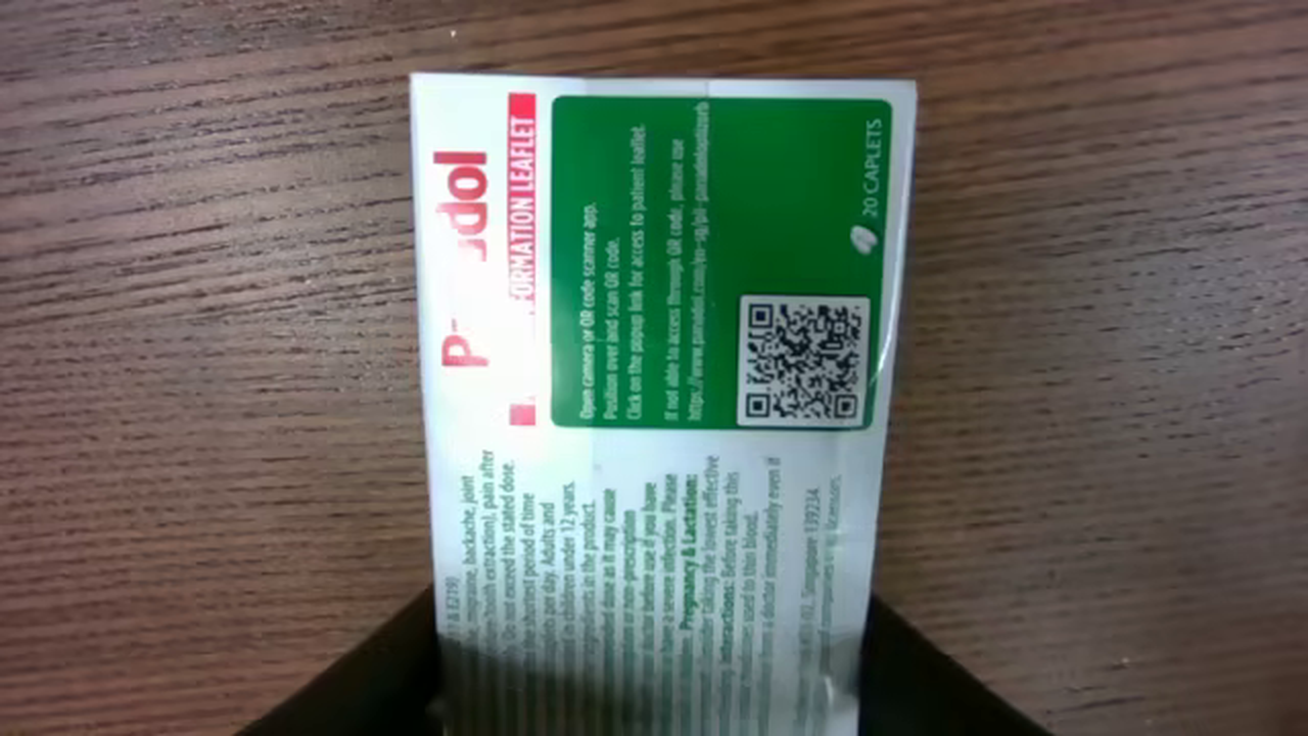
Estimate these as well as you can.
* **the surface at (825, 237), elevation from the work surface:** 0.03 meters
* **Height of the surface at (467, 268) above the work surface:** 0.03 meters
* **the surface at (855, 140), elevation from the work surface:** 0.03 meters
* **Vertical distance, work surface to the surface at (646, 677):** 0.03 meters
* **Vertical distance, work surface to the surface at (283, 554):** 0.00 meters
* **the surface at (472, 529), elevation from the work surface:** 0.03 meters
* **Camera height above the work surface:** 0.10 meters
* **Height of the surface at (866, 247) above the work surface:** 0.03 meters
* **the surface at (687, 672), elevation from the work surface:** 0.03 meters
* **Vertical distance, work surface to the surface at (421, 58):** 0.00 meters
